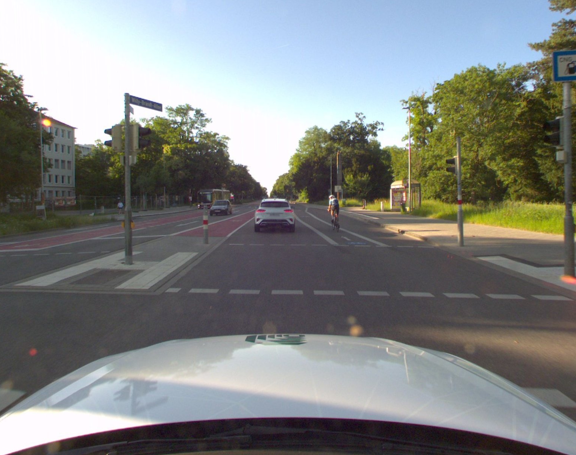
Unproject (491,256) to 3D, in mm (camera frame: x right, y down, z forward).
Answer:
(5242, 698, 9857)

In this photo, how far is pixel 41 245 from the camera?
13.2 meters

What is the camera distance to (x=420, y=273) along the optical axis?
765cm

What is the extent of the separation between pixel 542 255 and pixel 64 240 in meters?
16.7

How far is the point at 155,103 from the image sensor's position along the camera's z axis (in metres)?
8.73

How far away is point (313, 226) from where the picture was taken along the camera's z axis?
19246 millimetres

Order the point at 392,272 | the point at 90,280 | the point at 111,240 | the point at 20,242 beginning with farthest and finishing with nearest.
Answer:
the point at 20,242
the point at 111,240
the point at 392,272
the point at 90,280

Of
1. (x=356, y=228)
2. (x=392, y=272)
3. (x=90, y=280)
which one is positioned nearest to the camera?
(x=90, y=280)

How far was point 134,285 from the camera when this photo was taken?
20.9 ft

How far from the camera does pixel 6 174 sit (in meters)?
31.0

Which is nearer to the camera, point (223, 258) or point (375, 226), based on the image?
point (223, 258)

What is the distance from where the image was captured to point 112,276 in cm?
709

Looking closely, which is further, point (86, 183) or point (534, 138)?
point (86, 183)

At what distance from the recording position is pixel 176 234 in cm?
1465

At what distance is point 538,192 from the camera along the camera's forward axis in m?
57.5

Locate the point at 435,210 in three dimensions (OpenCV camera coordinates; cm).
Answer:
(1027, -124, 2619)

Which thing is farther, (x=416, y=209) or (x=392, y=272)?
(x=416, y=209)

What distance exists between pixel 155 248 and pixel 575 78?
35.6 feet

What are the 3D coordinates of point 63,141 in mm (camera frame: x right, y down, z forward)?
(-47516, -17818, 73264)

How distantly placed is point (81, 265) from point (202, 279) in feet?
10.4

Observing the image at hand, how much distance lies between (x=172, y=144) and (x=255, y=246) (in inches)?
2773

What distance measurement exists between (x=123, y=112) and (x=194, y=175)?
2625 inches

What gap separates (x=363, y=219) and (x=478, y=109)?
30755mm
